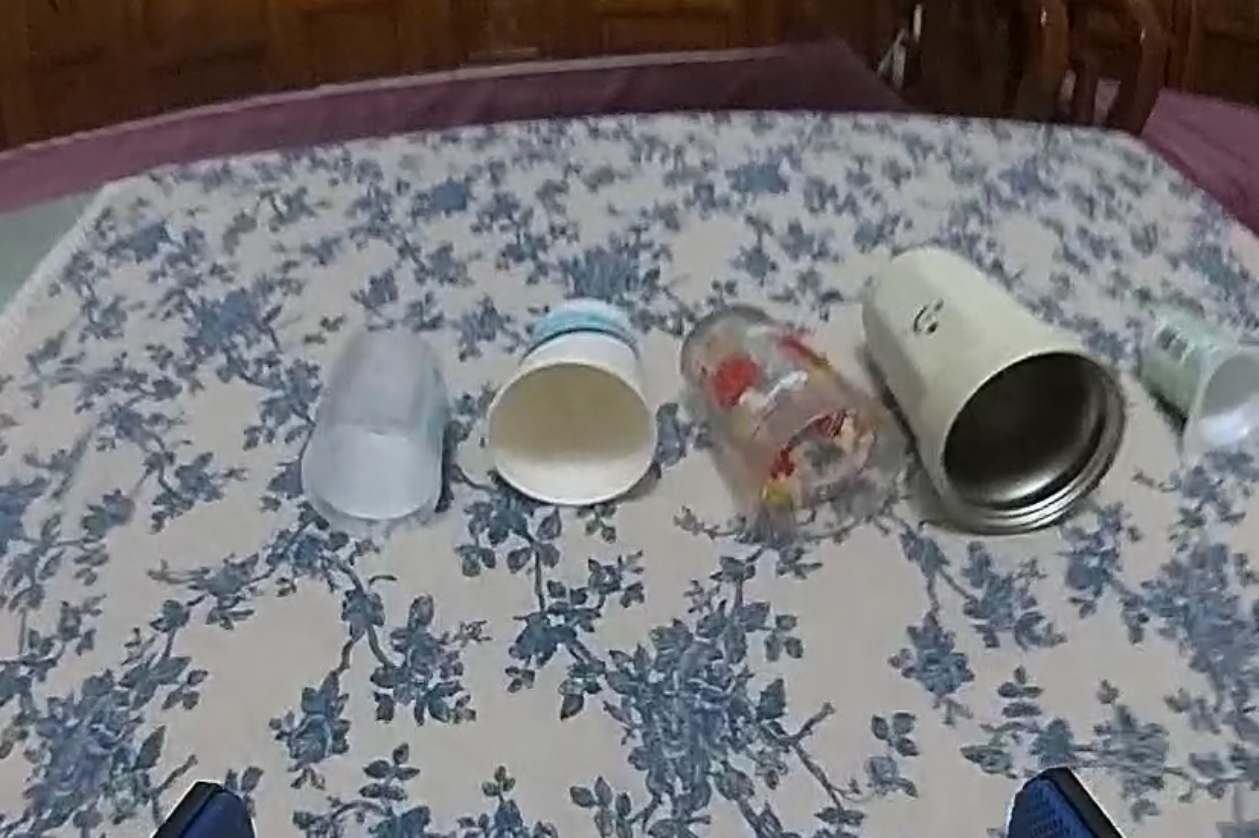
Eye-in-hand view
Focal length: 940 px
> If you stood facing the lens, would the frosted cup at (371, 471) be on your right compared to the white paper cup at (573, 416)? Answer in JSON.
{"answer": "yes"}
> Would cropping away the right half of the photo leave the frosted cup at (371, 471) in it? Answer in JSON.
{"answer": "yes"}
